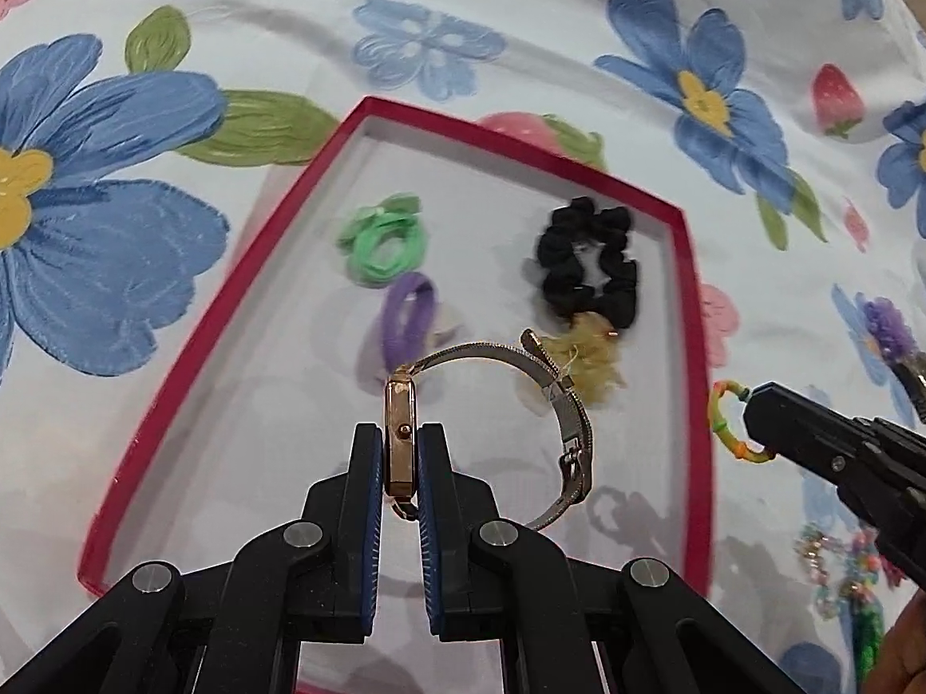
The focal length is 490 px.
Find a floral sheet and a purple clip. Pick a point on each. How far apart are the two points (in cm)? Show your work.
Floral sheet: at (9, 230), depth ≈ 18.6 cm
Purple clip: at (403, 338), depth ≈ 20.3 cm
Gap in the image plane ≈ 20.1 cm
Depth gap = 20.3 − 18.6 = 1.7 cm
Distance = √(gap in the image plane² + depth gap²) = √(20.1² + 1.7²) = 20.2 cm
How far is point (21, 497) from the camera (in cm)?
13.0
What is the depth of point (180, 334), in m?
0.188
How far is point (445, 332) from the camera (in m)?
0.215
